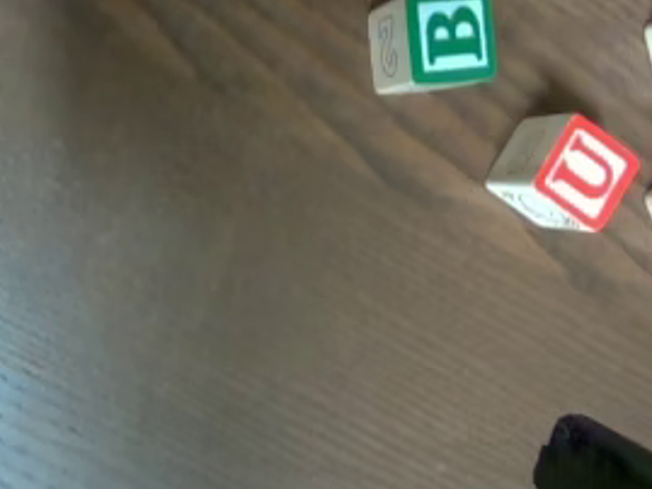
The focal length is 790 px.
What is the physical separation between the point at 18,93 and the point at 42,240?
5.0cm

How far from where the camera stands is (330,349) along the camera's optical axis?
0.292 meters

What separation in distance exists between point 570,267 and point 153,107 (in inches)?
6.64

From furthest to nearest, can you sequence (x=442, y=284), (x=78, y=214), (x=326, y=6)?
(x=442, y=284) > (x=326, y=6) > (x=78, y=214)

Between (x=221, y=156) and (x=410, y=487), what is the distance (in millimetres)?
141

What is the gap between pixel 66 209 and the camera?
255mm

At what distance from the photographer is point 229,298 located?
0.277 metres

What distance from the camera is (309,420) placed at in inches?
11.47

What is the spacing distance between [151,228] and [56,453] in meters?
0.083

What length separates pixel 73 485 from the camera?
10.40 inches

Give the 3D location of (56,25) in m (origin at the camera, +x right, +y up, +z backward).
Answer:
(-0.090, 0.073, -0.248)

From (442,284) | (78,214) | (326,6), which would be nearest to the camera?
(78,214)

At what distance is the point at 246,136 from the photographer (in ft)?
0.900

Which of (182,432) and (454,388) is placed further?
(454,388)

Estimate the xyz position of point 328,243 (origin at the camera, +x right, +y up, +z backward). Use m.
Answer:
(-0.001, 0.001, -0.288)

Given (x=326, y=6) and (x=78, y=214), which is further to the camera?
(x=326, y=6)

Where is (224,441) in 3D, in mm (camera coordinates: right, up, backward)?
(-37, -69, -281)

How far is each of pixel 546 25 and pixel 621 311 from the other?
113mm

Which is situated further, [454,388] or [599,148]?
[454,388]

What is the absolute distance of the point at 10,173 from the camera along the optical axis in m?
0.247

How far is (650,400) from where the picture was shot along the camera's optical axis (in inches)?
13.35

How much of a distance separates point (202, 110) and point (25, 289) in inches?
3.39

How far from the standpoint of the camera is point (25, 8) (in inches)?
9.62
